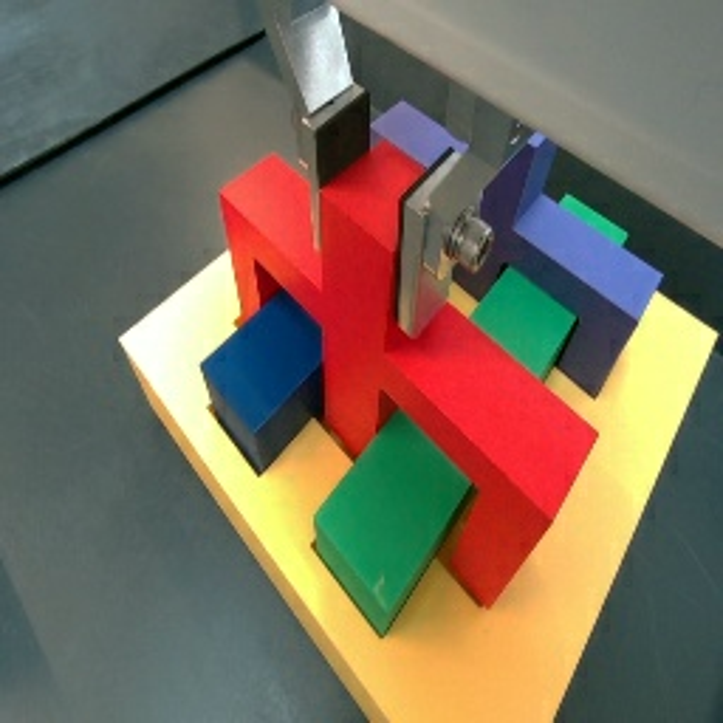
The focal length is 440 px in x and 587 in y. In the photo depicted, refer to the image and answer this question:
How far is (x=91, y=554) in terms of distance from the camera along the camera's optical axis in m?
0.23

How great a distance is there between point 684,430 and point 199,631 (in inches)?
11.81

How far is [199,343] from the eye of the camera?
0.750 feet

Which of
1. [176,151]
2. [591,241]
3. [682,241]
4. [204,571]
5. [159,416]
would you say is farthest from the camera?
[176,151]

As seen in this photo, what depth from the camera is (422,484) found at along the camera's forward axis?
16.7cm

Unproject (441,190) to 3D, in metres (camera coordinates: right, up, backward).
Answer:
(0.022, 0.031, -0.108)

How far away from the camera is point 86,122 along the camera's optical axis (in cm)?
39.0

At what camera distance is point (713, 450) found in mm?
271

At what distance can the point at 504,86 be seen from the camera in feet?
0.23

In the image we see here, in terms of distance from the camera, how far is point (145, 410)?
0.27 m

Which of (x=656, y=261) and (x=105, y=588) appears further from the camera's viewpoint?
(x=656, y=261)

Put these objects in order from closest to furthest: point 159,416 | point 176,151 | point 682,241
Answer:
point 159,416 → point 682,241 → point 176,151

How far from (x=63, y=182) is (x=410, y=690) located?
0.39 meters

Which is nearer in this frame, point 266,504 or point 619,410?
point 266,504

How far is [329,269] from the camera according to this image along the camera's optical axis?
14.6 cm

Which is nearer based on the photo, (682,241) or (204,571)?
(204,571)

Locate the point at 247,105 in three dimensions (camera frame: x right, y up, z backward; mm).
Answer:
(-103, 185, -424)

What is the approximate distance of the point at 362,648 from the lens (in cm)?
16.7

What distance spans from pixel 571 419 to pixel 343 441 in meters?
0.10

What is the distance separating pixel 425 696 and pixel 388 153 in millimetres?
144

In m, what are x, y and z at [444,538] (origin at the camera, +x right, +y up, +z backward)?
(0.037, -0.054, -0.179)

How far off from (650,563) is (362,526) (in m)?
0.18

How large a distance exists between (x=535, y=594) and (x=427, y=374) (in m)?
0.09
